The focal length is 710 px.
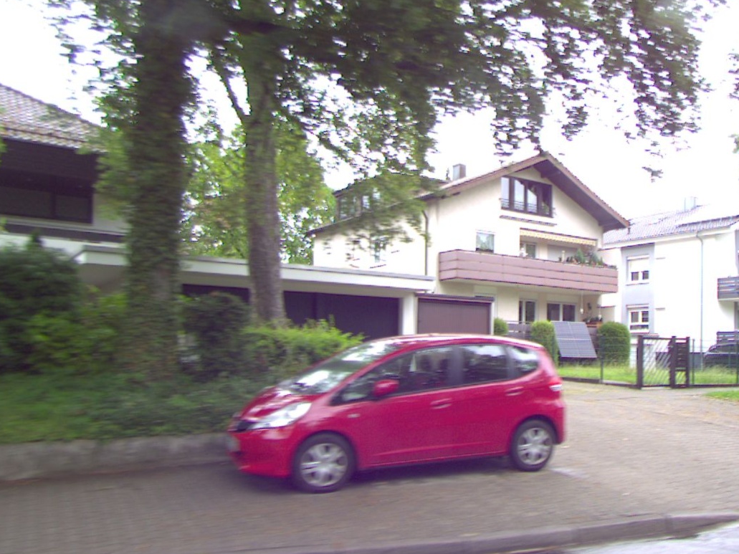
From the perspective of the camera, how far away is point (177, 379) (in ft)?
31.5

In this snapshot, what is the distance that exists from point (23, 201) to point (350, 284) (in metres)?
10.0

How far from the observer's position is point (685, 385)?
17.4 meters

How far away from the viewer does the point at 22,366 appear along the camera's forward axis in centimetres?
992

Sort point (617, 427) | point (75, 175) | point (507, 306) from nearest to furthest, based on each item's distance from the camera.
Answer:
point (617, 427)
point (75, 175)
point (507, 306)

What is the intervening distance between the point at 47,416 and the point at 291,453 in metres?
3.06

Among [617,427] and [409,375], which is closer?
[409,375]

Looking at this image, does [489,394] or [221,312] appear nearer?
[489,394]

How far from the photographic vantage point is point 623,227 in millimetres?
42253

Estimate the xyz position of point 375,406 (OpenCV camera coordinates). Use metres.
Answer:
(0.08, 1.28, 7.25)

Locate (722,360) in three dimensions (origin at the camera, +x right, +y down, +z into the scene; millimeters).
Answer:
(10562, 2352, 19970)

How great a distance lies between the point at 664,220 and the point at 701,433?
32507 mm

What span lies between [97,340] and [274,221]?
626 centimetres

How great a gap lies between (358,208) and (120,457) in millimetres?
5942

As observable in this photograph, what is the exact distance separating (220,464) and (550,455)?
3.96 meters

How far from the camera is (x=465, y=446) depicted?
24.8ft

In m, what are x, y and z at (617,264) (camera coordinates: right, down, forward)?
(14.92, -0.77, 41.21)

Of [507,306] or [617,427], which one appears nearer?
[617,427]

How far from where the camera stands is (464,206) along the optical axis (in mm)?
31333

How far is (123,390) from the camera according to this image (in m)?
8.76

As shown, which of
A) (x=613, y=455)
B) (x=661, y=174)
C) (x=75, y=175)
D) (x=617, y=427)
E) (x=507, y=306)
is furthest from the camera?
(x=507, y=306)

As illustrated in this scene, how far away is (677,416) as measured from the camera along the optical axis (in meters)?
12.1

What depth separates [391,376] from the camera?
352 inches
